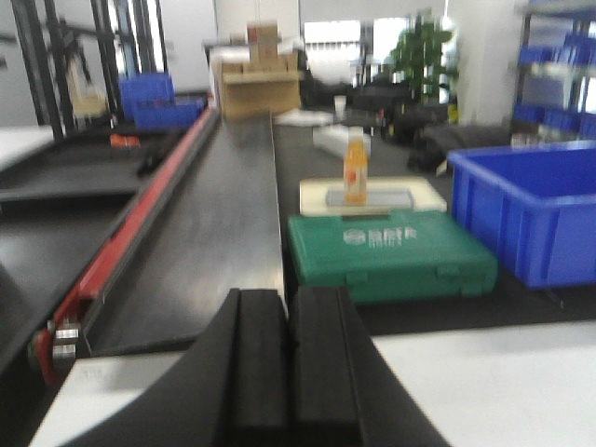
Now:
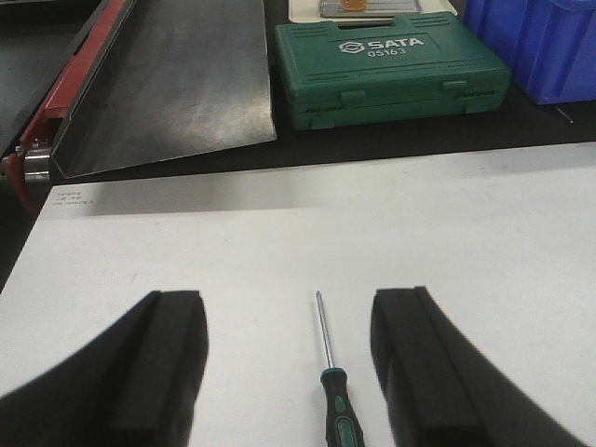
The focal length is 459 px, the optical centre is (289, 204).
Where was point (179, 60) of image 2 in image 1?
[203, 245]
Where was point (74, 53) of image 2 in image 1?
[110, 238]
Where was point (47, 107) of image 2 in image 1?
[80, 286]
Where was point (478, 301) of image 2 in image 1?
out of view
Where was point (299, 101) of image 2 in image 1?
[308, 281]
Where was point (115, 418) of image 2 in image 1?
on the gripper
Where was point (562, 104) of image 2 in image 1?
[551, 288]
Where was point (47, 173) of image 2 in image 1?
[74, 348]
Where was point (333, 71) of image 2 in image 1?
[339, 256]
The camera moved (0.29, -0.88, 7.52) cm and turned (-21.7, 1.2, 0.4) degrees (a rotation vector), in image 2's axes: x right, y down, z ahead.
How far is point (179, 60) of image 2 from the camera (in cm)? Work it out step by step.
In image 1: (203, 245)
Lens distortion: small
Corrected for the turn = (203, 245) rotated by (21.7, -1.2, -0.4) degrees = (189, 68)
Parallax in x = 189 - 179 = 10 px
Pixels from centre = 189 - 289 = -100 px
Depth = (focal length * move right - pixels from centre * move ahead) / parallax = (459 * 0.29 - (-100) * 7.52) / 10 = (133.11 - (-752)) / 10 = 885.11 / 10 = 88.5 cm
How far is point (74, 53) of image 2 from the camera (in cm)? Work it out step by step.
In image 1: (110, 238)
Lens distortion: small
Corrected for the turn = (110, 238) rotated by (21.7, -1.2, -0.4) degrees = (90, 61)
Parallax in x = 90 - 74 = 16 px
Pixels from centre = 90 - 289 = -199 px
Depth = (focal length * move right - pixels from centre * move ahead) / parallax = (459 * 0.29 - (-199) * 7.52) / 16 = (133.11 - (-1496.48)) / 16 = 1629.59 / 16 = 101.8 cm
